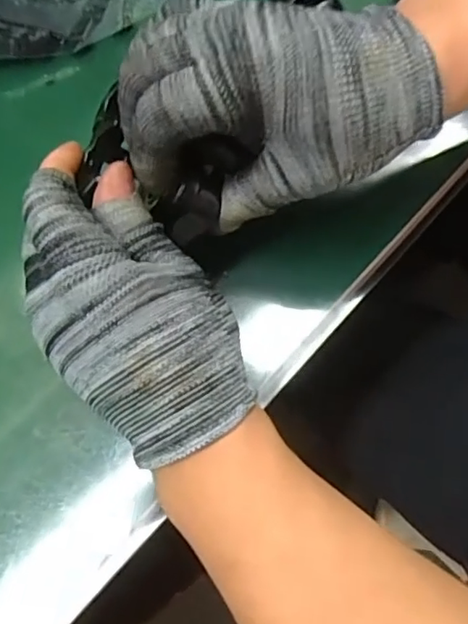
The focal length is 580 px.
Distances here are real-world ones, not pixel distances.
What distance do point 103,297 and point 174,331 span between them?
0.030 meters

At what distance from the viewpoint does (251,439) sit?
24.0 cm

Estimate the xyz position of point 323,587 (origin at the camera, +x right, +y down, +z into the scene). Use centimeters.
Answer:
(3.3, 10.2, 22.9)

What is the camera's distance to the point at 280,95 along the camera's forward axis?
0.215 m

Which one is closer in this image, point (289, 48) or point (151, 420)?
point (289, 48)

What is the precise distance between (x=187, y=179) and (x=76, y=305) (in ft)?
0.270

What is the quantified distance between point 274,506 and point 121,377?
0.078m

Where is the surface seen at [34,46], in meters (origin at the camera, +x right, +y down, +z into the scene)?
(-0.130, -0.174, 0.359)

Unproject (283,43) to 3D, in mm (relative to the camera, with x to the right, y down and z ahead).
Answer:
(19, -103, 211)

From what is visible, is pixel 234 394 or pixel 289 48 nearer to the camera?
pixel 289 48

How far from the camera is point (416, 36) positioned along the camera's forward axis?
0.739 ft

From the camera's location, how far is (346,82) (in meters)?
0.217

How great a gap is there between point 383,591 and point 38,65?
0.359 metres

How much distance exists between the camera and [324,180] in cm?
24.6

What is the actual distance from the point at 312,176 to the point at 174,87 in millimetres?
69

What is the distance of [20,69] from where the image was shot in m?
0.375

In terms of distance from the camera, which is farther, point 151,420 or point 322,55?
point 151,420

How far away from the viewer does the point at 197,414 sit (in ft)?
0.765

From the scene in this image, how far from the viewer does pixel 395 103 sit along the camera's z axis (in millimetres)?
227

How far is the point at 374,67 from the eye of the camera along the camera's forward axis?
0.220 meters

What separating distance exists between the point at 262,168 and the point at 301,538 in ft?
0.501
